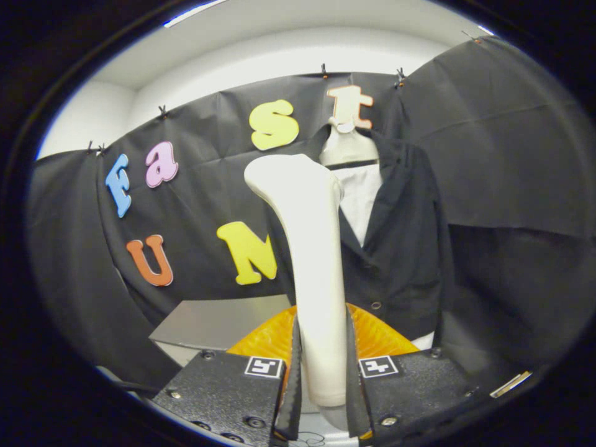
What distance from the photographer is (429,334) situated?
0.379 m

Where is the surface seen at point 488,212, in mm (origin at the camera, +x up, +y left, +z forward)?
(41, -541, 372)

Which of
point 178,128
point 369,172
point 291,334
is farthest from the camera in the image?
point 178,128

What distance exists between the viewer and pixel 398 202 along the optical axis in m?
0.371

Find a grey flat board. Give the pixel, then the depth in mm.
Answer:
(215,323), 506 mm

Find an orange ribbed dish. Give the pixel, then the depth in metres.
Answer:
[379, 335], 0.085 metres

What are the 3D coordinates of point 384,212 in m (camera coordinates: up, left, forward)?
(0.027, -0.170, 0.369)

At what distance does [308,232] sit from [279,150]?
2.166 feet

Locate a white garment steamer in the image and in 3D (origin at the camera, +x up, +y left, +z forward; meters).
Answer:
[311,249], at (-0.018, -0.008, 0.119)

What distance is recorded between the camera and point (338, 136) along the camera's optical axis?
404 mm

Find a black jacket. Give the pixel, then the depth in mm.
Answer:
(404, 249), 383 mm

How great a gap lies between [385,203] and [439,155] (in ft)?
1.360

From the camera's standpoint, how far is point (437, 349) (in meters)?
0.053

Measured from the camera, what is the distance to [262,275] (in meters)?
0.771

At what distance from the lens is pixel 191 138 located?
2.211 feet

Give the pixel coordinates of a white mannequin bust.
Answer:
(348, 149)

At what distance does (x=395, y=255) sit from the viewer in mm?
385

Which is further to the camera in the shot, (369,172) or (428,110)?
(428,110)

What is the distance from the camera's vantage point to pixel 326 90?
65.3cm

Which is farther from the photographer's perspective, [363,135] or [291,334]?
[363,135]

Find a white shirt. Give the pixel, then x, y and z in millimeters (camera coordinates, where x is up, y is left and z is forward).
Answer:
(361, 198), at (58, -127, 391)

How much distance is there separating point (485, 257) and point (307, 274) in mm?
682

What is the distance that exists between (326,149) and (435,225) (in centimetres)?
31.8
